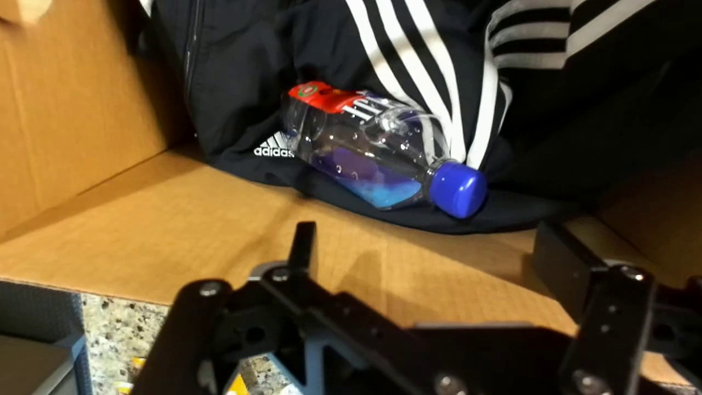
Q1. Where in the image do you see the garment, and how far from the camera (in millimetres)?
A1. (247,66), 281 mm

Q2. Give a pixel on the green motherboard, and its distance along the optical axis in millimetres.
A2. I can't tell, because I don't see any green motherboard.

